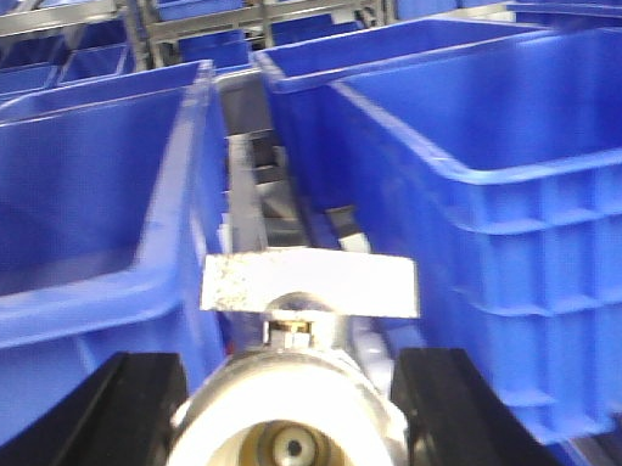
How far does the camera sit from the surface at 399,387? Measure in millimeters. Reply in plain English. In this image, the depth of the surface at 399,387 is roughly 105 millimetres.
Range to the surface at 343,284? Measure in millimeters. Reply in plain English. The camera is separated from the surface at 343,284 by 108 millimetres.
Under 900 millimetres from the camera, the surface at 431,55? Return a boolean. True
Could you figure out which of the surface at 549,410 and the surface at 38,162 is farther away? Reply in plain English. Comparing how far the surface at 549,410 and the surface at 38,162 are from the camera, the farther is the surface at 38,162.
How far is the surface at 108,136 from where the picture was taken? Measure in millimeters. Reply in plain English. Judging by eye, the surface at 108,136 is 653 millimetres from the camera.
The surface at 284,432 — depth? Measure in millimeters. Reply in plain English. Along the camera's viewing axis, the surface at 284,432 is 96 millimetres out.
